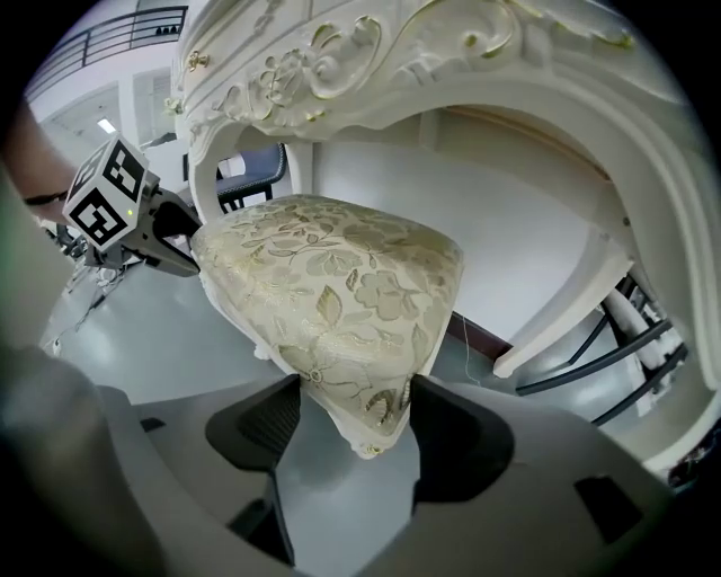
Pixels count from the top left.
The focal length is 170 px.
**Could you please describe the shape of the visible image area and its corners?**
The view is a rounded fisheye image with dark corners.

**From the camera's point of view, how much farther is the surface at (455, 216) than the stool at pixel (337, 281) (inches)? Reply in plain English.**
11.0 in farther.

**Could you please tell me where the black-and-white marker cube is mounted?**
On the other gripper, at left

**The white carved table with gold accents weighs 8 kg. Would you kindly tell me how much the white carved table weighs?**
The white carved table weighs 8 kg.

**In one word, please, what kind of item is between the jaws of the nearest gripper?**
Seat

